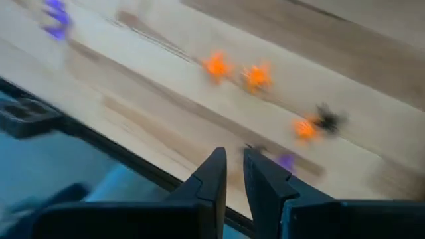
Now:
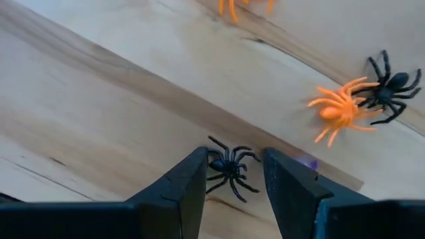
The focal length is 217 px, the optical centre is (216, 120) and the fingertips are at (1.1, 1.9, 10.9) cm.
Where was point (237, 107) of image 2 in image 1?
[256, 128]
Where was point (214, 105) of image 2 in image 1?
[246, 128]
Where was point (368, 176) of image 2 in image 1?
[328, 165]
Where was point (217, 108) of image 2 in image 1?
[247, 129]
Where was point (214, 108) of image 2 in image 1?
[246, 129]
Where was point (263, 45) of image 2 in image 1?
[267, 102]
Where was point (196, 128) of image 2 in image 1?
[236, 137]
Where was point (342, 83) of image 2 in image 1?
[306, 118]
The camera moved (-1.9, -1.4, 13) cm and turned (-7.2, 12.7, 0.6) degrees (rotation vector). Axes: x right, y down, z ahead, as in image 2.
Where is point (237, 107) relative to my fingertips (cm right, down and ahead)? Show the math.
Same point in image 1: (256, 128)
Lens distortion: small
With the camera's turn undone = (256, 128) rotated by (7.2, -12.7, -0.6) degrees = (207, 100)
Parallax in x = 207 - 237 = -30 px
Pixels from centre = 207 - 216 = -9 px
Depth = (focal length * move right - pixels from centre * move ahead) / parallax = (217 * (-1.9) - (-9) * 13) / (-30) = (-412.3 - (-117)) / (-30) = -295.3 / (-30) = 9.8 cm
Right of the camera = (x - centre x) * depth / focal length = (237 - 216) * 9.8 / 217 = 0.9 cm
Down from the camera = (y - centre y) * depth / focal length = (107 - 120) * 9.8 / 217 = -0.6 cm
From the fingertips = (right, down, depth) - fingertips = (0.9, -0.6, 9.8) - (1.1, 1.9, 10.9) = (-0.2, -2.5, -1.1) cm
Between the fingers? no
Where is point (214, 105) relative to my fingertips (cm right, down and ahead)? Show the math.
Same point in image 1: (246, 128)
Lens distortion: small
With the camera's turn undone = (246, 128) rotated by (7.2, -12.7, -0.6) degrees = (198, 101)
Parallax in x = 198 - 214 = -16 px
Pixels from centre = 198 - 216 = -18 px
Depth = (focal length * move right - pixels from centre * move ahead) / parallax = (217 * (-1.9) - (-18) * 13) / (-16) = (-412.3 - (-234)) / (-16) = -178.3 / (-16) = 11.1 cm
Right of the camera = (x - centre x) * depth / focal length = (214 - 216) * 11.1 / 217 = -0.1 cm
Down from the camera = (y - centre y) * depth / focal length = (105 - 120) * 11.1 / 217 = -0.8 cm
From the fingertips = (right, down, depth) - fingertips = (-0.1, -0.8, 11.1) - (1.1, 1.9, 10.9) = (-1.2, -2.7, 0.2) cm
Between the fingers? no
